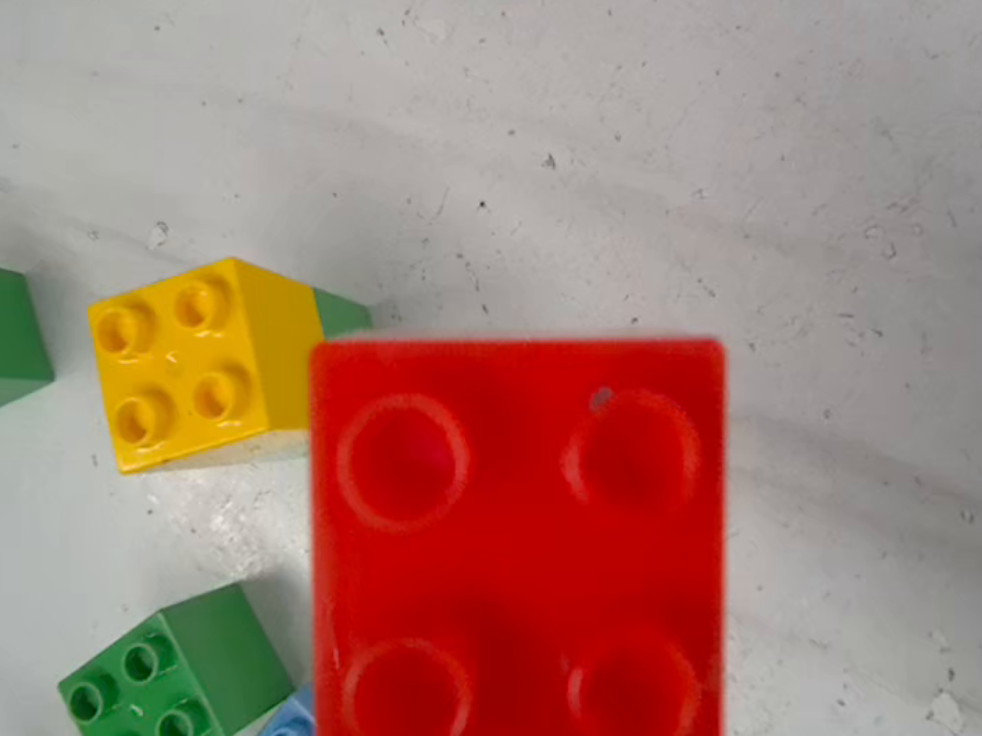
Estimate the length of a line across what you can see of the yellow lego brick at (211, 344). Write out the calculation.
Physical span ≈ 3.4 cm
Edges: (198, 270), (231, 460)
Span in pixels = √((231 − 198)² + (460 − 270)²) = 193 px
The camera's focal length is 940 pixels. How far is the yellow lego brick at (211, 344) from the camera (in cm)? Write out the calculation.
Distance = focal length × physical span ÷ span in pixels = 940 × 3.4 ÷ 193 = 16.6 cm
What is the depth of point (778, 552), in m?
0.227
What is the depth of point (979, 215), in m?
0.224
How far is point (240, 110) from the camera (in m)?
0.257
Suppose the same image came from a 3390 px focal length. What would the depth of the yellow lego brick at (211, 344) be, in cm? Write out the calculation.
Distance = focal length × physical span ÷ span in pixels = 3390 × 3.4 ÷ 193 = 59.7 cm
